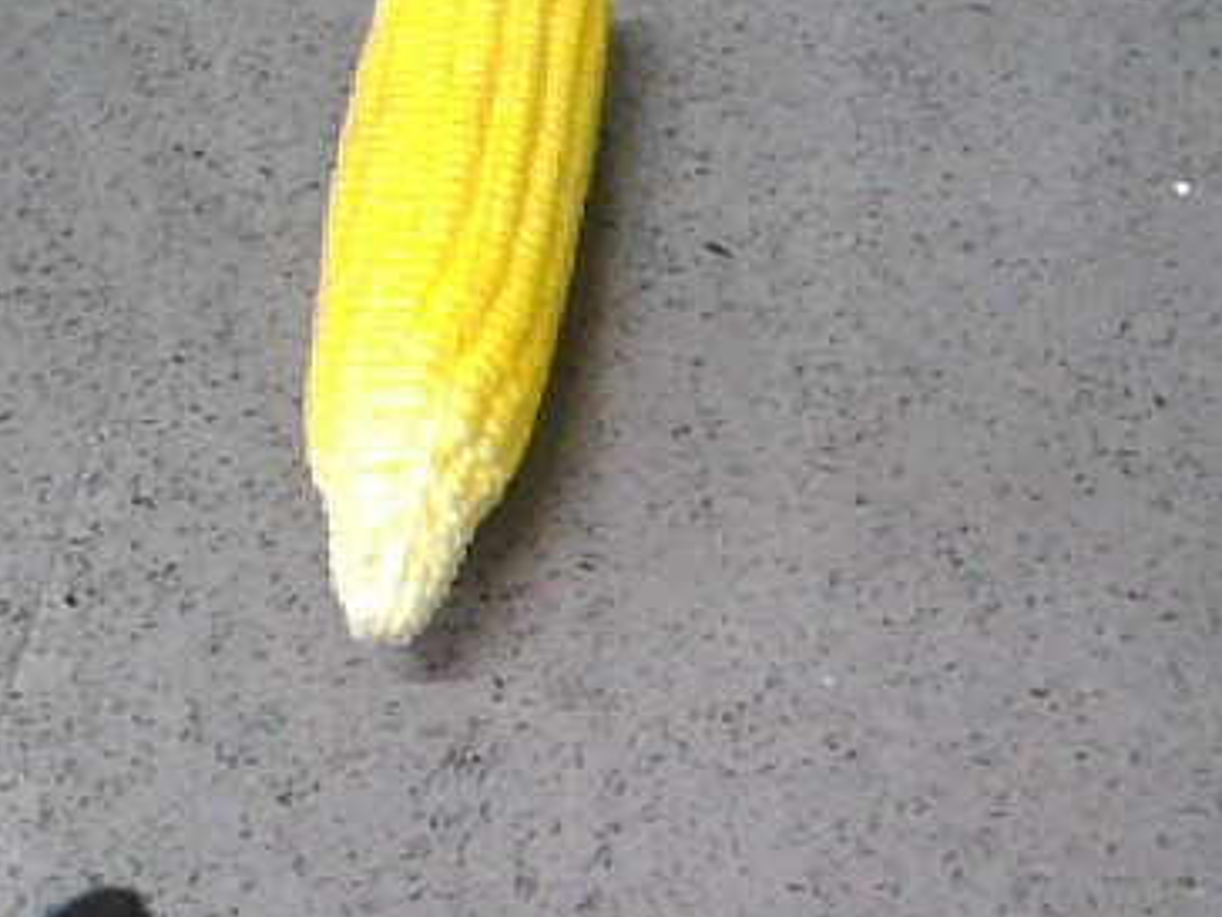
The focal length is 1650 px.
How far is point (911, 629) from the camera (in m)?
0.306
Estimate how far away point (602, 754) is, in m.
0.292
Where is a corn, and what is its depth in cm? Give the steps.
Pixel: (468, 142)
Opposite edges: (326, 247), (567, 293)
Size in pixels = √((567 - 326)² + (293 - 247)²) = 245 px
Physical size ≈ 4.6 cm
Distance from the camera = focal length × physical size / size in pixels = 1650 × 4.6 / 245 = 31.0 cm
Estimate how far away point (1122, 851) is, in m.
0.280
